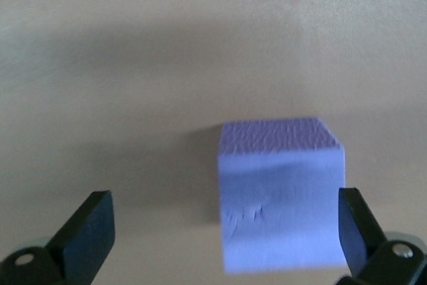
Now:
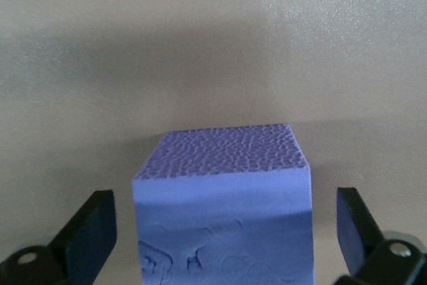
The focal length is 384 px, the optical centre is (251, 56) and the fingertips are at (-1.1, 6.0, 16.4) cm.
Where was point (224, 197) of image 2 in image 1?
[283, 168]
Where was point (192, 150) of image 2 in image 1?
[251, 136]
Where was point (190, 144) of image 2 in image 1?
[247, 132]
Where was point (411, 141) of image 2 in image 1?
out of view
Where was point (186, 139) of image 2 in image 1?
[242, 128]
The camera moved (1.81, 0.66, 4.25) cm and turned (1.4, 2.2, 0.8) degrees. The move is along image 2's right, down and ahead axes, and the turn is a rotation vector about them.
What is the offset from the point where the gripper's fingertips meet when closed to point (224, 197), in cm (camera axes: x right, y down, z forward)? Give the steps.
In image 1: (283, 168)
Lens distortion: small
Without the rotation = (283, 168) rotated by (-1.4, -2.2, -0.8) degrees = (270, 178)
Shift in x = 270 - 224 = 46 px
Pixels from centre = 270 - 251 = 19 px
Depth = (focal length × move right - pixels from centre × move ahead) / shift = (384 × 1.81 - 19 × 4.25) / 46 = (695.04 - 80.75) / 46 = 614.29 / 46 = 13.4 cm
Right of the camera = (x - centre x) × depth / focal length = (224 - 251) × 13.4 / 384 = -0.9 cm
Down from the camera = (y - centre y) × depth / focal length = (197 - 56) × 13.4 / 384 = 4.9 cm
Offset = (right, down, depth) - fingertips = (-0.9, 4.9, 13.4) - (-1.1, 6.0, 16.4) = (0.2, -1.1, -3.0) cm
Would the fingertips close on that exact spot? maybe
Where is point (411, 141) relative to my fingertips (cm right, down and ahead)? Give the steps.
In image 1: out of view, so can't triangulate
Estimated depth ≈ 19.0 cm
Right of the camera = (x - centre x) × depth / focal length = (411 - 251) × 19.0 / 384 = 7.9 cm
Down from the camera = (y - centre y) × depth / focal length = (141 - 56) × 19.0 / 384 = 4.2 cm
Offset = (right, down, depth) - fingertips = (7.9, 4.2, 19.0) - (-1.1, 6.0, 16.4) = (9.0, -1.8, 2.6) cm
Would the fingertips close on that exact spot? no
